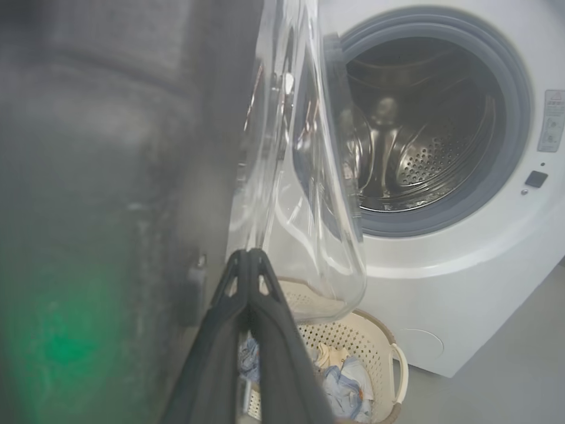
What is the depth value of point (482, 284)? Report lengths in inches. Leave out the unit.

19.3

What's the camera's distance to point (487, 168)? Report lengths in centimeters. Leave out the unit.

42.4

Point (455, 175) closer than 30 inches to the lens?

yes

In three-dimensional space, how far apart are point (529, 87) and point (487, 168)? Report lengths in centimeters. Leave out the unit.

11.1

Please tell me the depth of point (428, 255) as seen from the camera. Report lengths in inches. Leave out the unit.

20.0

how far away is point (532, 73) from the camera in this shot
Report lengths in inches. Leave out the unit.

14.1

